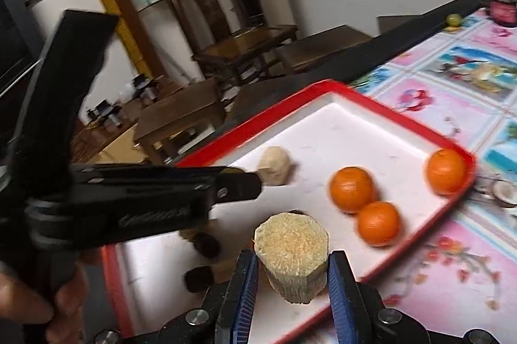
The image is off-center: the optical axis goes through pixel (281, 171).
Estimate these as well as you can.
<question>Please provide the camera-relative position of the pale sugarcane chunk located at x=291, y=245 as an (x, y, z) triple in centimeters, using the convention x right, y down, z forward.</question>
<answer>(0.1, 2.6, 12.0)</answer>
